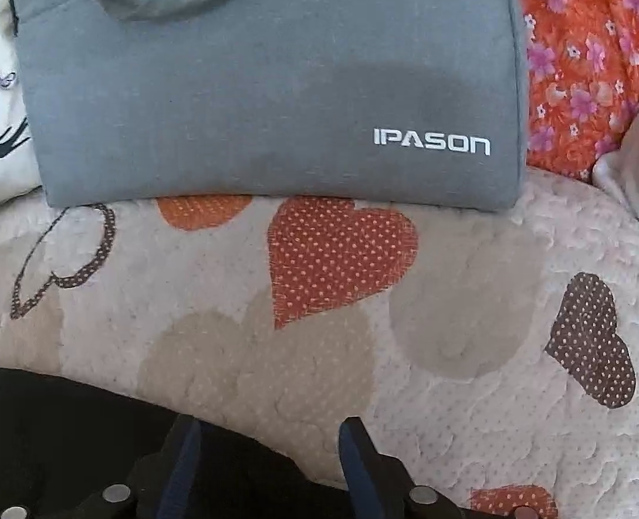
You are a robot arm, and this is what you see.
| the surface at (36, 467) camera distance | 12.4cm. |
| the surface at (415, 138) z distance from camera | 20.2cm. |
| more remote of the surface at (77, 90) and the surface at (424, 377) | The surface at (77, 90). |
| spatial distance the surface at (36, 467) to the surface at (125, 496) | 13.6cm. |
